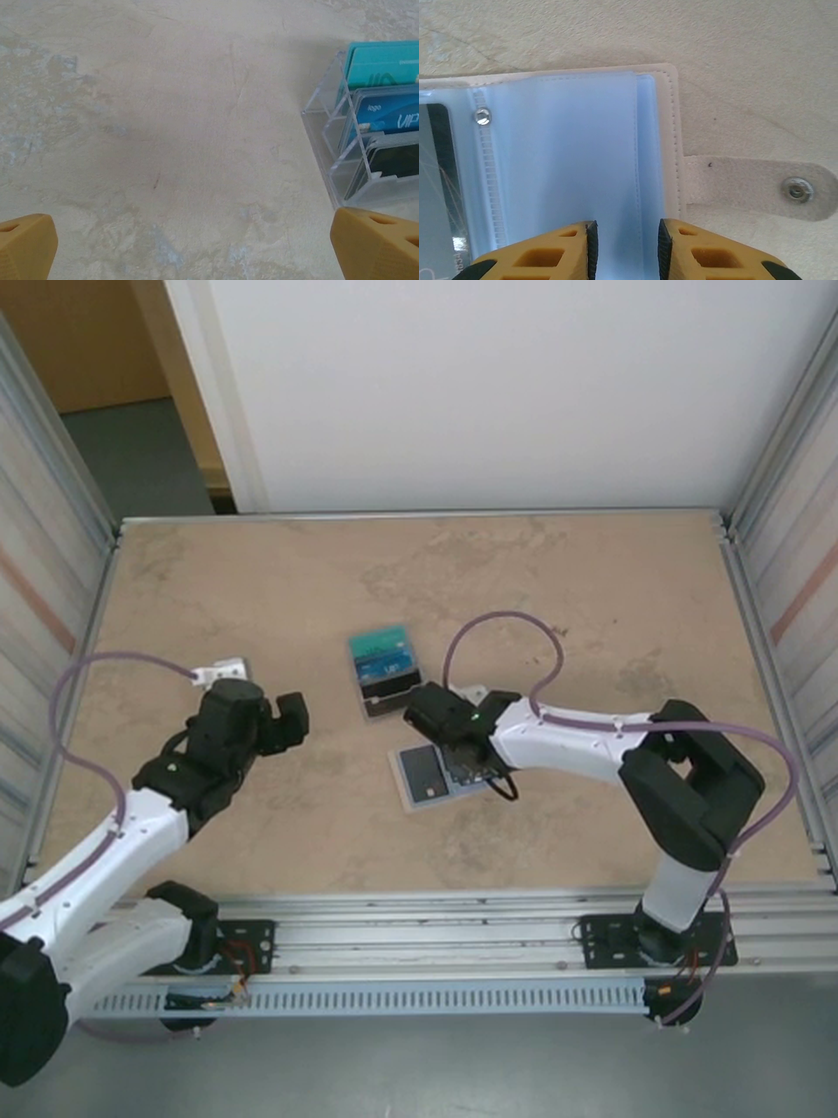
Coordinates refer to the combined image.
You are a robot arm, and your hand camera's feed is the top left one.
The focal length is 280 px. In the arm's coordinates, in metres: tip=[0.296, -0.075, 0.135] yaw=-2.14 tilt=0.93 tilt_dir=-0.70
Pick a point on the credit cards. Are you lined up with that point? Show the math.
Credit cards: at (385, 90)
Where the gripper would land if lowered straight down: (159, 242)
Offset right in the image ≈ 0.161 m
Offset up in the image ≈ 0.105 m
Image right, in the arm's axes = (cos(yaw), sin(yaw)) = (cos(-2.14), sin(-2.14)) = (-0.539, -0.842)
Image up, in the arm's axes = (-sin(yaw), cos(yaw)) = (0.842, -0.539)
Move = offset right × image right + offset up × image up = 0.161 × (-0.539, -0.842) + 0.105 × (0.842, -0.539) = (0.002, -0.192) m
Target = tip + move = (0.296, -0.075) + (0.002, -0.192) = (0.298, -0.267) m
Length of the move = √(0.002² + (-0.192)²) = 0.192 m
Lined up (within 0.02 m)? 0.192 ≥ 0.02, so no
